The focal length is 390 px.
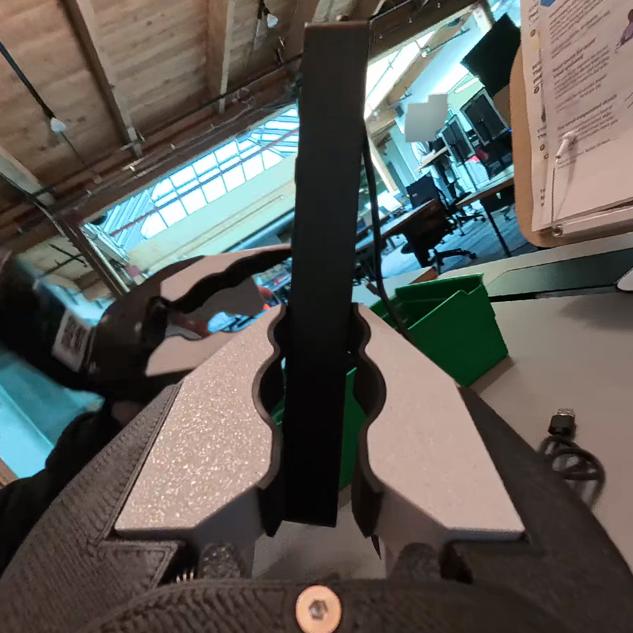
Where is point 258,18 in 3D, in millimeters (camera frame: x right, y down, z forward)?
(-643, -3326, 4609)

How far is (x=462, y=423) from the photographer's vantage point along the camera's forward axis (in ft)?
0.266

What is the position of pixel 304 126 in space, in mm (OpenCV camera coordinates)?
(-3, -61, 129)

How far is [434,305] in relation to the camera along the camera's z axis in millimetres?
546

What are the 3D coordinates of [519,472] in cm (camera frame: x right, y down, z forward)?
(3.8, 3.0, 7.0)

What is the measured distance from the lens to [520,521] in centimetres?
6.2

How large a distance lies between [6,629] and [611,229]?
45.4 cm

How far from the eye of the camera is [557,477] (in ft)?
0.228

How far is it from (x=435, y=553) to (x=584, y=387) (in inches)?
13.55

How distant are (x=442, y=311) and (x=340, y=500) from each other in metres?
0.222

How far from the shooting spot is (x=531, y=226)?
44.7cm

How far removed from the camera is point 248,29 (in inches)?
183.83

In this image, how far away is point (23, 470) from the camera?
4022mm

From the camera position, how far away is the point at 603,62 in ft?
1.180

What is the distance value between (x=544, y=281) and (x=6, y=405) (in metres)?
5.778

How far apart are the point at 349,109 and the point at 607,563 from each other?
0.129 meters

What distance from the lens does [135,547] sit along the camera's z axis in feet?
0.191
